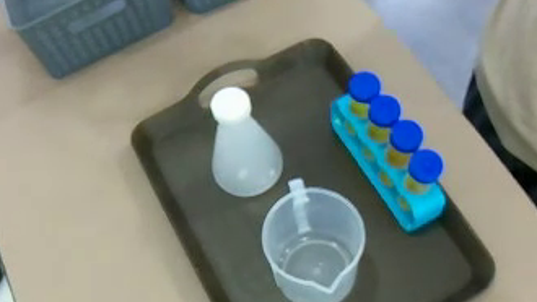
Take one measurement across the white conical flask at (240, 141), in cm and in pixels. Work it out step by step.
Physical span ≈ 6.9 cm
Opposite edges: (214, 142), (275, 141)
Span in the image = √((275 - 214)² + (142 - 141)²) = 61 px
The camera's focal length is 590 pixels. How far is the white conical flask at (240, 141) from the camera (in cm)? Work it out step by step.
Depth = focal length × physical span / span in the image = 590 × 6.9 / 61 = 66.7 cm
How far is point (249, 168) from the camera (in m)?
0.649
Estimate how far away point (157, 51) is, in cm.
81.1
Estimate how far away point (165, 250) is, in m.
0.686
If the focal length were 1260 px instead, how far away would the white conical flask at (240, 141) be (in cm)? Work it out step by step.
Depth = focal length × physical span / span in the image = 1260 × 6.9 / 61 = 142.5 cm
